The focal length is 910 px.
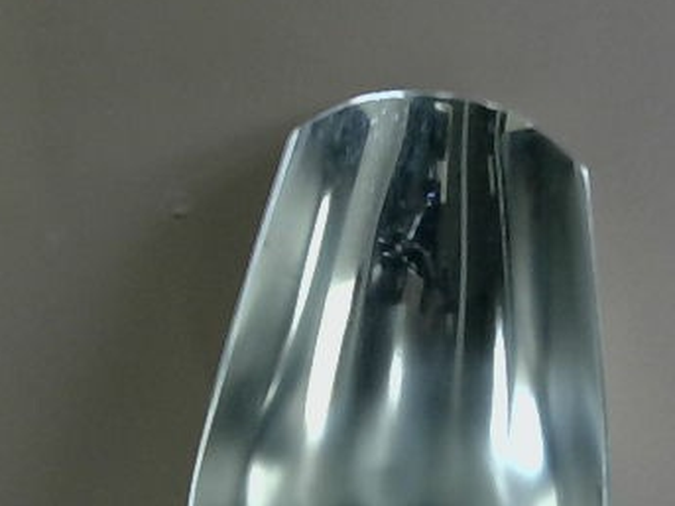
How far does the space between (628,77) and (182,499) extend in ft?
0.526

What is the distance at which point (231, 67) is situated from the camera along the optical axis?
0.227 m

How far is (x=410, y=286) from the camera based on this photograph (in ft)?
0.702

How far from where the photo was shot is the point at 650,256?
0.732 feet

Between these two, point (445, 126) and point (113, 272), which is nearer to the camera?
point (445, 126)

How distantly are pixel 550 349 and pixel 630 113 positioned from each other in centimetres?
6.1

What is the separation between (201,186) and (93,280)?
1.50 inches

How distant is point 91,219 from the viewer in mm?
238

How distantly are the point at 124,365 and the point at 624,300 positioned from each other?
131 millimetres

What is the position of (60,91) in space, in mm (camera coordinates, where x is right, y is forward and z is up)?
(-68, 233, 40)

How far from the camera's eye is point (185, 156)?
0.762ft

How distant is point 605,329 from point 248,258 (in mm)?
93

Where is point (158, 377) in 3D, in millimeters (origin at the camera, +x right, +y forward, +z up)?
(-47, 244, -33)

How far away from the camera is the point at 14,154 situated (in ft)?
0.778

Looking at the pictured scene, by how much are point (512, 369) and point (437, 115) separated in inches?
2.48

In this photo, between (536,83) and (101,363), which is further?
(101,363)

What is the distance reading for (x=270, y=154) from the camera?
230mm

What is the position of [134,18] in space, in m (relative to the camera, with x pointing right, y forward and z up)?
(-0.048, 0.227, 0.056)

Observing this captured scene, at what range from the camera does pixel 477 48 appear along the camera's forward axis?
0.219 meters

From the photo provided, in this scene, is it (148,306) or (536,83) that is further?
(148,306)

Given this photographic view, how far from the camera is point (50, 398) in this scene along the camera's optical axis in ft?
0.817
